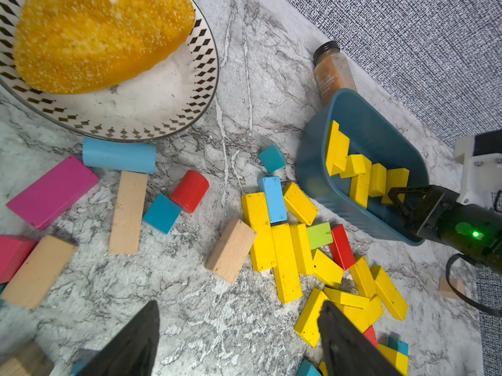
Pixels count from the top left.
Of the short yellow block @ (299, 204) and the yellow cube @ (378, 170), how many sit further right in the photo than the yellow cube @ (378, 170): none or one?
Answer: none
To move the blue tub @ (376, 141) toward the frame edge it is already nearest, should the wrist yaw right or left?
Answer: left
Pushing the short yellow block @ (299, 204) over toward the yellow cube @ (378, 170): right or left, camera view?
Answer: right
